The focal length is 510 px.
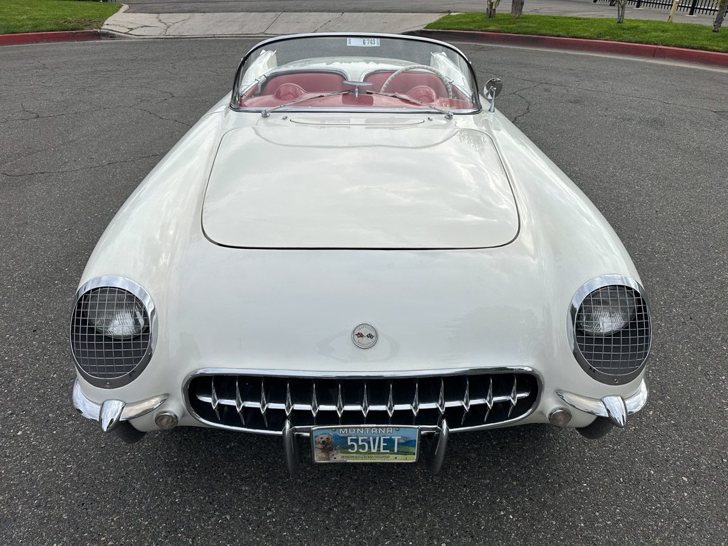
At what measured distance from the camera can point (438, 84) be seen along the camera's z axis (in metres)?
2.94

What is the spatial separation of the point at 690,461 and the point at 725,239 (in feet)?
6.89

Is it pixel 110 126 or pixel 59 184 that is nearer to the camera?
pixel 59 184

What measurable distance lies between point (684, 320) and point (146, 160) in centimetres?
427

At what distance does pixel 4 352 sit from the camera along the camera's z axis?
242cm

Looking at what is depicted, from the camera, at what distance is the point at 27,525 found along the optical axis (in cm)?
167

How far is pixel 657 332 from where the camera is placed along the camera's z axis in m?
2.56

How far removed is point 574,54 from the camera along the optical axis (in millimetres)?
9180

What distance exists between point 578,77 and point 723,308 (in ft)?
18.9

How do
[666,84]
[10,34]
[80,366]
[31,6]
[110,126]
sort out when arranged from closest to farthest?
[80,366], [110,126], [666,84], [10,34], [31,6]

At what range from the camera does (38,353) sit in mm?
2410

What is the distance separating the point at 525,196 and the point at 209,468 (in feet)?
5.18

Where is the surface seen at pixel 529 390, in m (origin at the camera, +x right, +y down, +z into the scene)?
(0.52, 0.37, 1.60)

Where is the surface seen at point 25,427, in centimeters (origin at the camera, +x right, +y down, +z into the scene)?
(-135, 61, 203)

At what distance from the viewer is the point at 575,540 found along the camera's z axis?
166cm

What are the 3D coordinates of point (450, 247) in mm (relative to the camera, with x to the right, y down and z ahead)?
(282, -84, 1667)

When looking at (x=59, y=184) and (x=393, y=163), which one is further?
(x=59, y=184)

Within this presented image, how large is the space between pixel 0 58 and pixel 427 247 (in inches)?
421

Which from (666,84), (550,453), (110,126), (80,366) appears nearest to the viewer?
(80,366)

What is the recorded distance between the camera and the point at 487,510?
5.74 ft

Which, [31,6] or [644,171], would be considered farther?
[31,6]

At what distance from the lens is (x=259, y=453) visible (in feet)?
6.37

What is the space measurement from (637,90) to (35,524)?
766 cm
